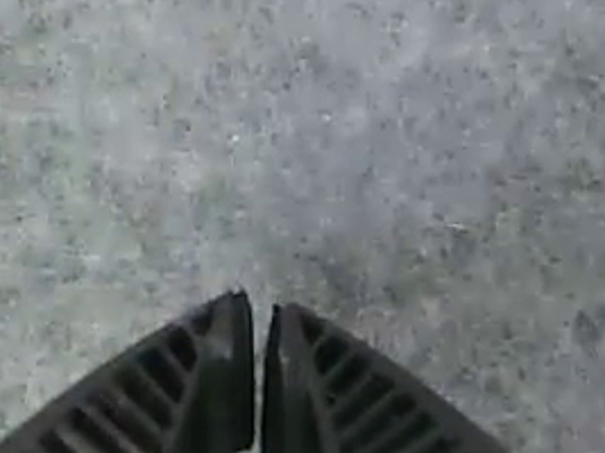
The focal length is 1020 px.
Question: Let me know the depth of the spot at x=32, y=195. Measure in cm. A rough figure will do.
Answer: about 16 centimeters

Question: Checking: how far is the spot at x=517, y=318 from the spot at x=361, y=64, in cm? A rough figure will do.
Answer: about 5 centimeters

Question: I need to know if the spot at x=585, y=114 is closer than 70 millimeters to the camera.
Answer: no

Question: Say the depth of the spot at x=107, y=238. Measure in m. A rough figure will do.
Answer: about 0.16 meters

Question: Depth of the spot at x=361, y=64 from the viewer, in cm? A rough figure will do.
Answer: about 17 centimeters

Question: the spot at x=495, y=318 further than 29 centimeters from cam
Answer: no

